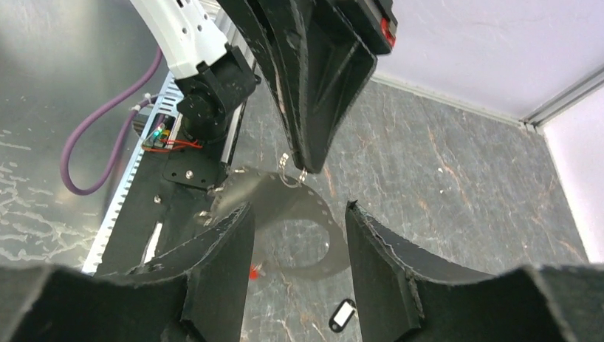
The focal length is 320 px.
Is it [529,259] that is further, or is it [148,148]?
[529,259]

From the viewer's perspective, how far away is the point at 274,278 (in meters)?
0.421

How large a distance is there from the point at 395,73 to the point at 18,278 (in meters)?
0.802

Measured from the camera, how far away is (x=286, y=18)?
14.7cm

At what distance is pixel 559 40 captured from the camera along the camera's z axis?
0.634 meters

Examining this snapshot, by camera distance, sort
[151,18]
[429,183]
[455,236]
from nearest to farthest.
1. [151,18]
2. [455,236]
3. [429,183]

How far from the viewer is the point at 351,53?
179 mm

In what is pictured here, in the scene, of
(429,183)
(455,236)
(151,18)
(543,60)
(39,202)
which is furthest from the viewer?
(543,60)

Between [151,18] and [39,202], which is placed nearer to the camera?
[151,18]

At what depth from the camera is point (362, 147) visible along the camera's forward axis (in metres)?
0.573

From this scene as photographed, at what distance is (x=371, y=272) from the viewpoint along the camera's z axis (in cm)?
9.9

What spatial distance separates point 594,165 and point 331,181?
588 mm

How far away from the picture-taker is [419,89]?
0.714 meters

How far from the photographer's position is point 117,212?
1.313 ft

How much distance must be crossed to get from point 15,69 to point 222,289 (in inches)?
21.63

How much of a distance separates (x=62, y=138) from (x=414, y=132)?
0.582 metres

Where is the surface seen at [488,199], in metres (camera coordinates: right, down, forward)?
(0.357, 0.054, 0.606)

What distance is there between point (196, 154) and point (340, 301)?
11.28 inches

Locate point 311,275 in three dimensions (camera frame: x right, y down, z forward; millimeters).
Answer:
(14, 143, 438)

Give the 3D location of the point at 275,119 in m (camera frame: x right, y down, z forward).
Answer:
(-0.044, -0.088, 0.544)

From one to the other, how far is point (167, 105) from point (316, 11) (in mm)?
398

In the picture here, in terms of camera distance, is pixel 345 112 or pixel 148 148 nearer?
pixel 345 112

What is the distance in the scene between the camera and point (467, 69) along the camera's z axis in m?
0.717
